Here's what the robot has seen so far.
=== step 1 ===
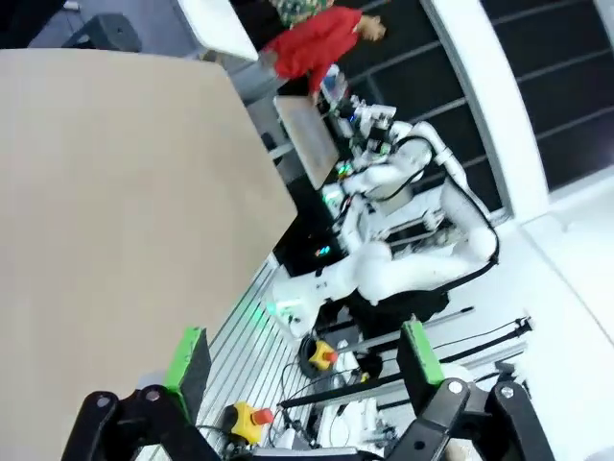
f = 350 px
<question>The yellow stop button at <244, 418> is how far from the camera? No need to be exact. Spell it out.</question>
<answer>Sixty-nine centimetres.</answer>
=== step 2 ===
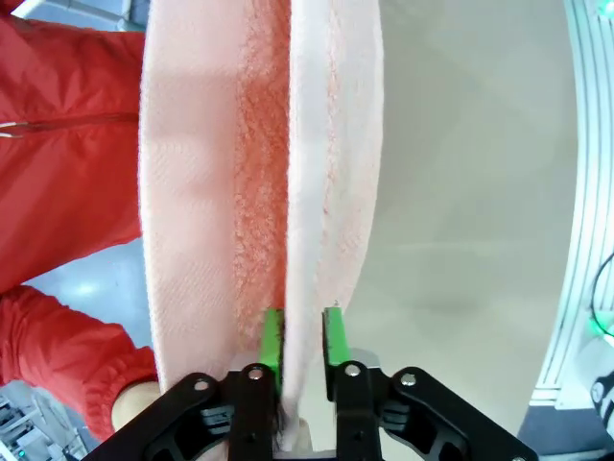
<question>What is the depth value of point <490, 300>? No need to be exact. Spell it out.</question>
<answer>Forty-six centimetres.</answer>
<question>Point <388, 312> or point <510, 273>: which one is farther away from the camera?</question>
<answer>Point <388, 312>.</answer>
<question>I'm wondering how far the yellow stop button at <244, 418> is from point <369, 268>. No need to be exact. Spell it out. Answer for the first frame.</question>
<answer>Fifty-four centimetres.</answer>
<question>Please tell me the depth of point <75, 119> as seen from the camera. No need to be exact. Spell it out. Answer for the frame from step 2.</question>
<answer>Thirty-seven centimetres.</answer>
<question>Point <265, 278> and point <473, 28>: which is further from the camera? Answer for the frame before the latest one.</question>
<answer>Point <473, 28>.</answer>
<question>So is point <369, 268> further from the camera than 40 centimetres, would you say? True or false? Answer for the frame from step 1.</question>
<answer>True.</answer>
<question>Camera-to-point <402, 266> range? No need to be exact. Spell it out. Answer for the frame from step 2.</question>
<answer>Fifty centimetres.</answer>
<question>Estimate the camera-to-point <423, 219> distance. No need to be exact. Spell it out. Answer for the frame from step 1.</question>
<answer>Two hundred ninety-six centimetres.</answer>
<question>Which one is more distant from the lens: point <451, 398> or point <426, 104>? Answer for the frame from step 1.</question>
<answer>Point <426, 104>.</answer>
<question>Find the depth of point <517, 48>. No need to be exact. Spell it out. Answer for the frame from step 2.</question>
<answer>Thirty-eight centimetres.</answer>
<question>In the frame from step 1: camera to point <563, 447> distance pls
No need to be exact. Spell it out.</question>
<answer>One hundred fifty-three centimetres.</answer>
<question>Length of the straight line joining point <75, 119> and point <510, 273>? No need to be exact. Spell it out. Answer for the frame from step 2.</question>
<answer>Sixty-four centimetres.</answer>
